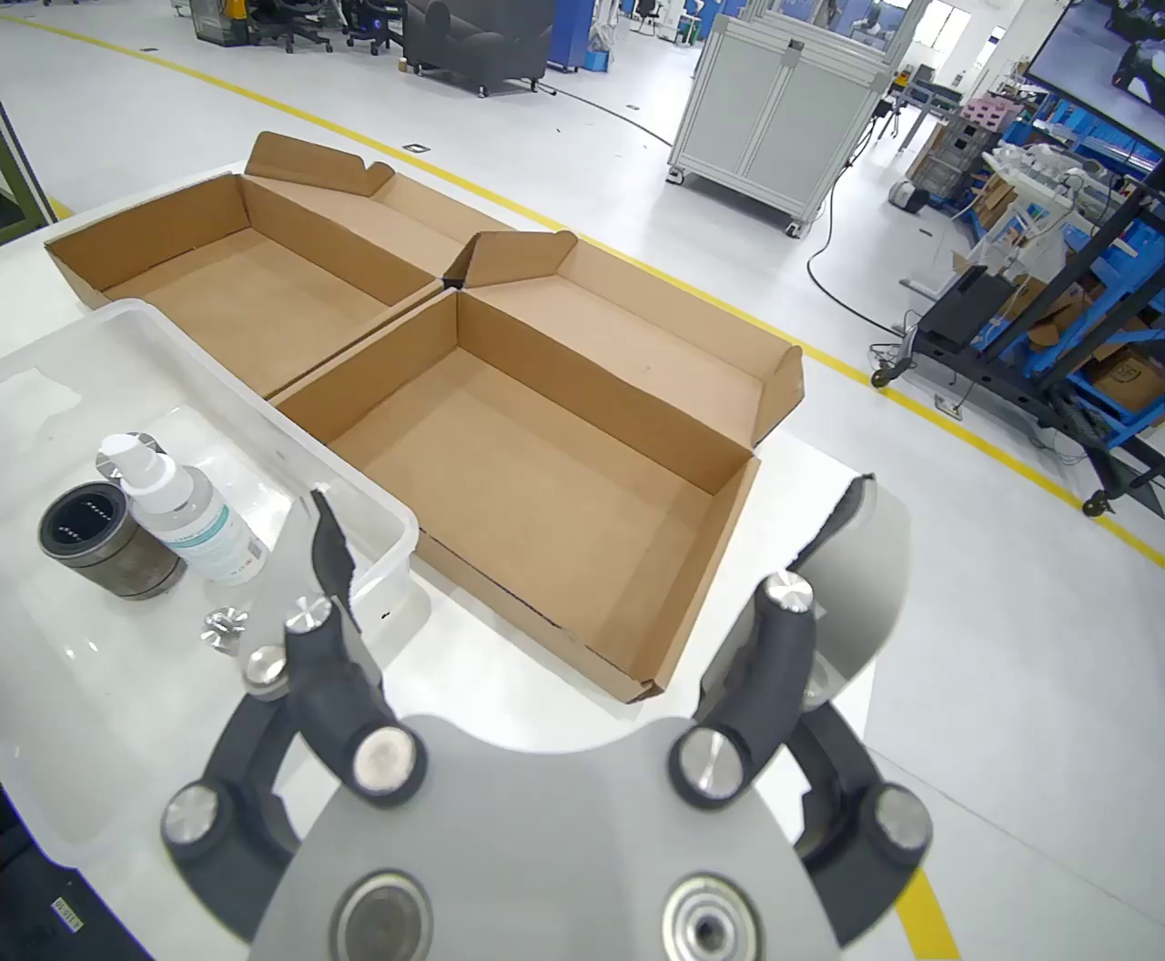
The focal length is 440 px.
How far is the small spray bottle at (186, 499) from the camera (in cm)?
22.6
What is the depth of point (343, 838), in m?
0.049
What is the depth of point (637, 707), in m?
0.288
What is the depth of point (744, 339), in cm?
53.2
